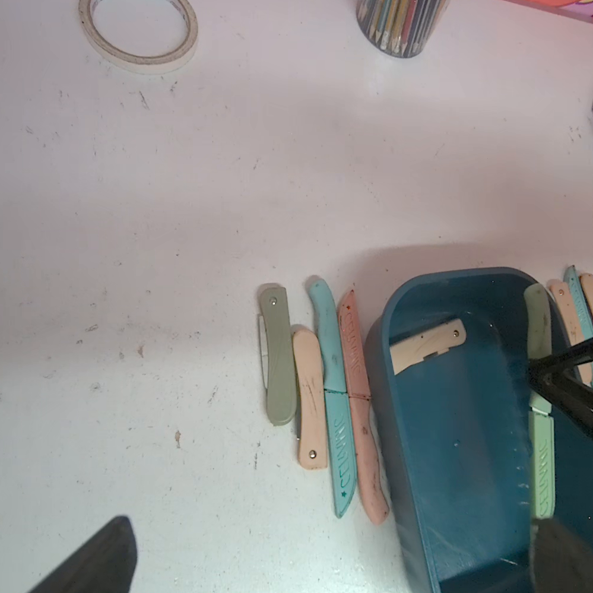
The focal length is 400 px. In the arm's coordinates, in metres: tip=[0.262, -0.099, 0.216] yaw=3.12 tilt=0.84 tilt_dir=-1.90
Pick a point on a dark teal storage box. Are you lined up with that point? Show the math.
Dark teal storage box: pixel (450, 408)
Going straight down, the gripper lands at: (234, 484)
Offset right in the picture: about 0.175 m
Offset up in the picture: about 0.053 m
Picture right, in the arm's axes = (cos(yaw), sin(yaw)) = (cos(3.12), sin(3.12)) = (-1.000, 0.022)
Picture up, in the arm's axes = (-sin(yaw), cos(yaw)) = (-0.022, -1.000)
Move = offset right * picture right + offset up * picture up = 0.175 * (-1.000, 0.022) + 0.053 * (-0.022, -1.000) = (-0.176, -0.049) m
Goal = tip + move = (0.262, -0.099) + (-0.176, -0.049) = (0.086, -0.148) m
Distance to move = sqrt((-0.176)^2 + (-0.049)^2) = 0.183 m
Lined up (within 0.02 m)? 0.183 >= 0.02, so no
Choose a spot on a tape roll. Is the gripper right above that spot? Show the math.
Tape roll: pixel (145, 66)
Going straight down, the gripper lands at: (234, 484)
Offset right in the picture: about -0.095 m
Offset up in the picture: about 0.303 m
Picture right, in the arm's axes = (cos(yaw), sin(yaw)) = (cos(3.12), sin(3.12)) = (-1.000, 0.022)
Picture up, in the arm's axes = (-sin(yaw), cos(yaw)) = (-0.022, -1.000)
Move = offset right * picture right + offset up * picture up = -0.095 * (-1.000, 0.022) + 0.303 * (-0.022, -1.000) = (0.088, -0.305) m
Goal = tip + move = (0.262, -0.099) + (0.088, -0.305) = (0.350, -0.404) m
Distance to move = sqrt(0.088^2 + (-0.305)^2) = 0.317 m
Lined up (within 0.02 m)? 0.317 >= 0.02, so no
